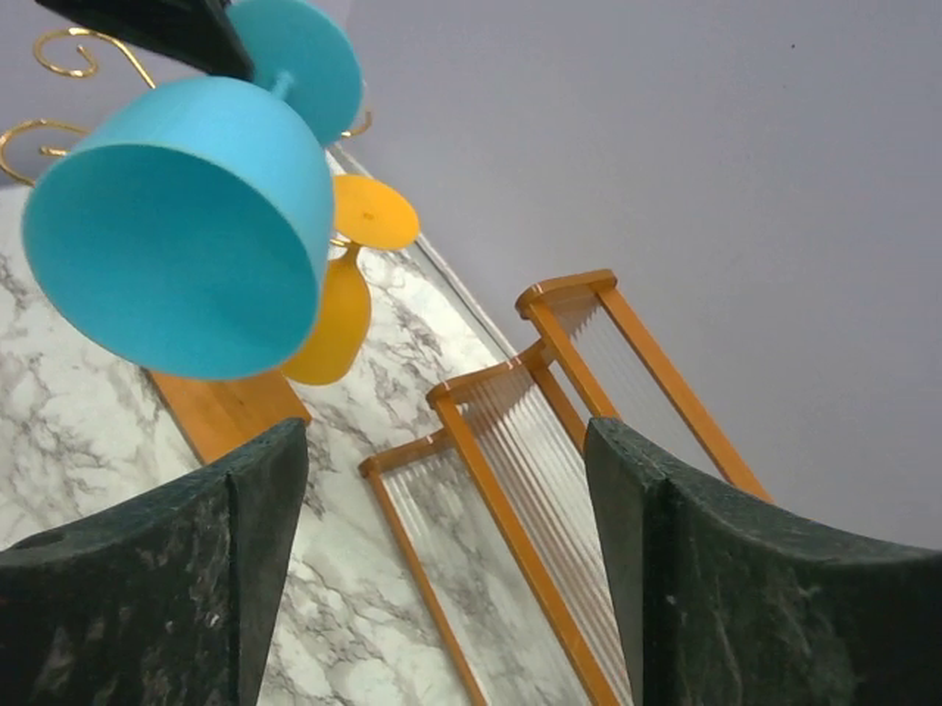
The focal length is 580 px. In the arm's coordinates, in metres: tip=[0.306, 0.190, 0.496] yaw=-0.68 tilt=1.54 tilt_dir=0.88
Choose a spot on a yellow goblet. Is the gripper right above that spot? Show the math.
Yellow goblet: pixel (374, 216)
Going straight down, the gripper lands at: (259, 694)
Error right in the image ≈ -0.005 m (as if seen from straight overhead; perspective puts the point's pixel right of the landing spot)
Error up in the image ≈ 0.257 m
Image right, in the arm's axes = (cos(yaw), sin(yaw)) = (cos(-0.68), sin(-0.68)) = (0.778, -0.629)
Image up, in the arm's axes = (-sin(yaw), cos(yaw)) = (0.629, 0.778)
Move = error right · image right + error up · image up = -0.005 · (0.778, -0.629) + 0.257 · (0.629, 0.778) = (0.158, 0.203) m
Target = tip + move = (0.306, 0.190) + (0.158, 0.203) = (0.464, 0.393) m
Distance to move = √(0.158² + 0.203²) = 0.257 m
Lined up (within 0.02 m)? 0.257 ≥ 0.02, so no
